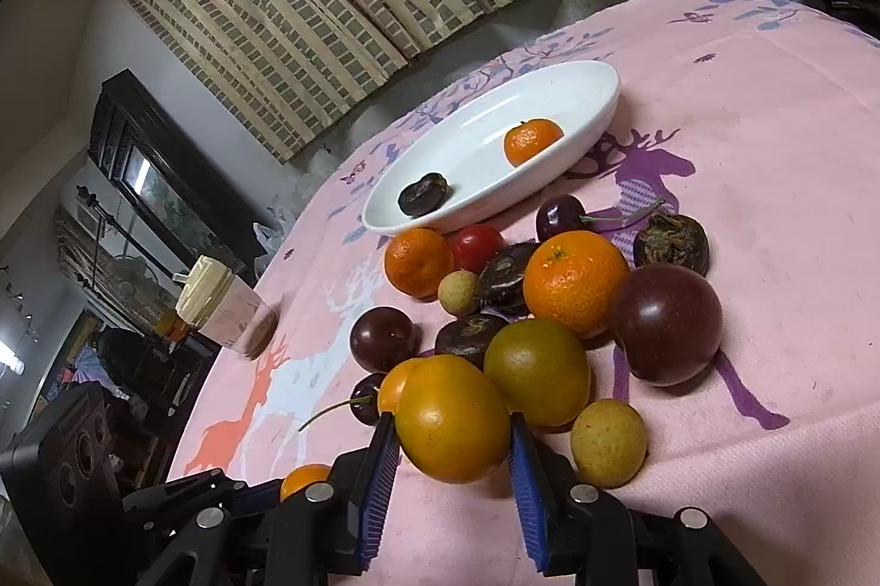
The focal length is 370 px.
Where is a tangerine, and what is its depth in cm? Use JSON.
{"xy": [533, 136], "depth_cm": 21.6}
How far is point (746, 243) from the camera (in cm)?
12.0
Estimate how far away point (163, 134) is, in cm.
109.4
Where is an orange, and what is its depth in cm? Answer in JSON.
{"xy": [419, 256], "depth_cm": 22.3}
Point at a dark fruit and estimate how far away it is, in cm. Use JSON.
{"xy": [668, 316], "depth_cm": 9.7}
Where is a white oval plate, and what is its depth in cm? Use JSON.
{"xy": [577, 95], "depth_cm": 27.7}
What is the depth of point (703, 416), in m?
0.101
